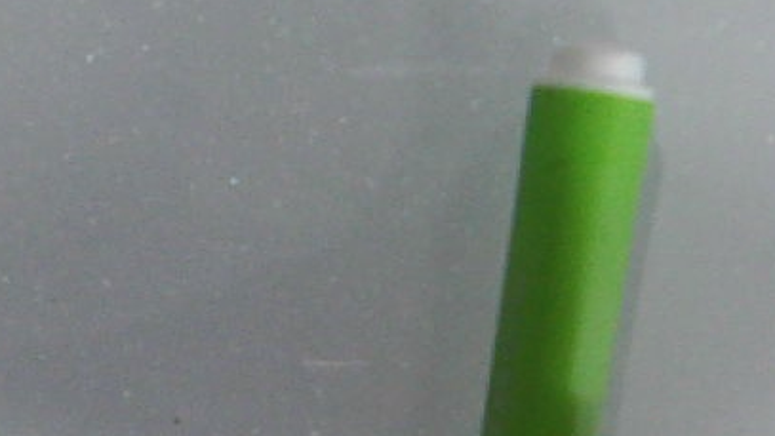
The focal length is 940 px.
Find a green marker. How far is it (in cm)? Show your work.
Location: (589, 109)
Edges: (489, 395), (602, 412)
Span in pixels = √((602 − 489)² + (412 − 395)²) = 114 px
Physical span ≈ 1.4 cm
Depth = focal length × physical span / span in pixels = 940 × 1.4 / 114 = 11.5 cm
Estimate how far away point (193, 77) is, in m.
0.126
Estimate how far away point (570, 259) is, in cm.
11.0
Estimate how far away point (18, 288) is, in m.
0.131
